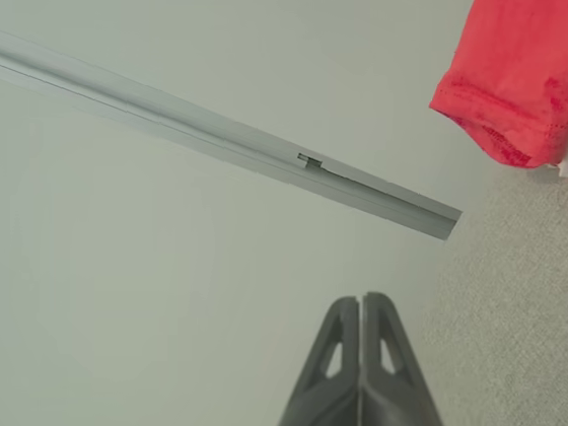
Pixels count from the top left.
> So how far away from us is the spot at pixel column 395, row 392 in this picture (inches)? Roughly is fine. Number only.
3
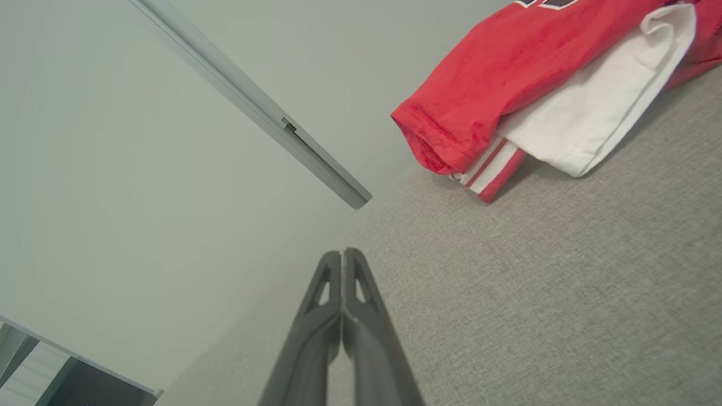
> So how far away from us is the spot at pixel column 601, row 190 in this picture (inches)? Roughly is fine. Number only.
8
